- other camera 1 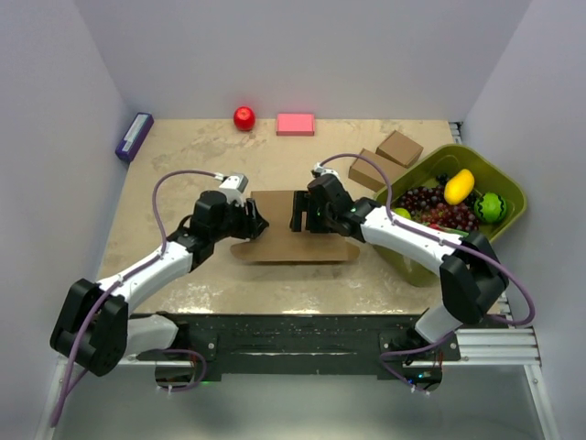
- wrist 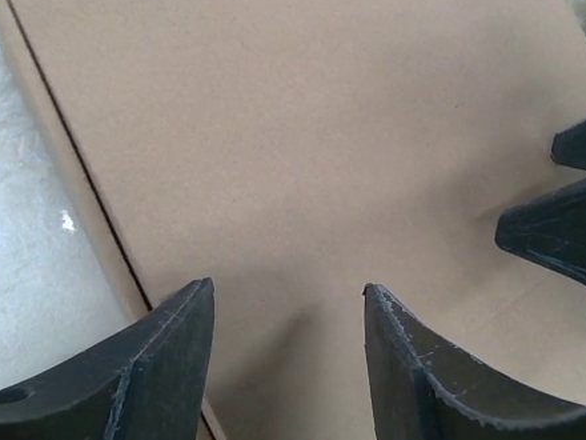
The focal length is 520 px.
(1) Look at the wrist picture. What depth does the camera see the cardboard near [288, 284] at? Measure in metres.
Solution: 0.17 metres
